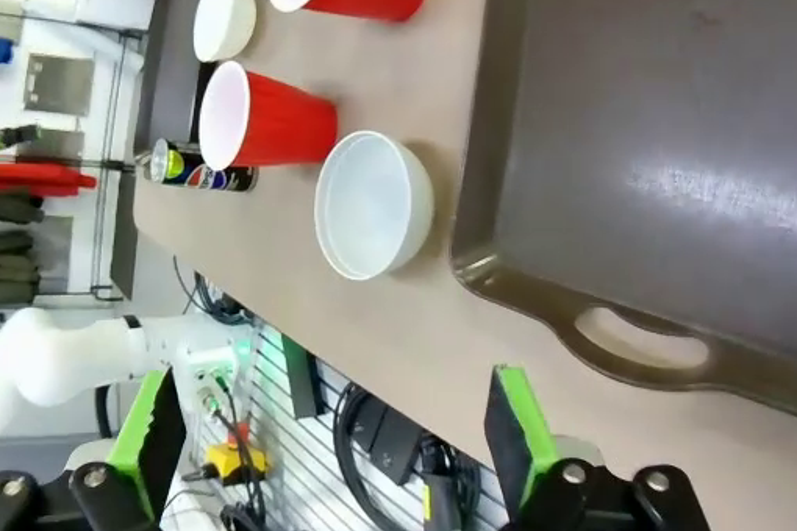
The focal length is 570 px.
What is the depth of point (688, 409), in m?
0.254
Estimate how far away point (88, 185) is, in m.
3.756
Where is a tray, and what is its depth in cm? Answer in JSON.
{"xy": [639, 180], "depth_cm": 28.6}
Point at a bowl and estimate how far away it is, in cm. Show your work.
Pixel: (375, 191)
Edges: (374, 131), (374, 277)
Size in pixels = 277 - 131 = 146 px
Actual size ≈ 11.3 cm
Depth = focal length × actual size / size in pixels = 570 × 11.3 / 146 = 44.1 cm
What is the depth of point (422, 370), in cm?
42.7
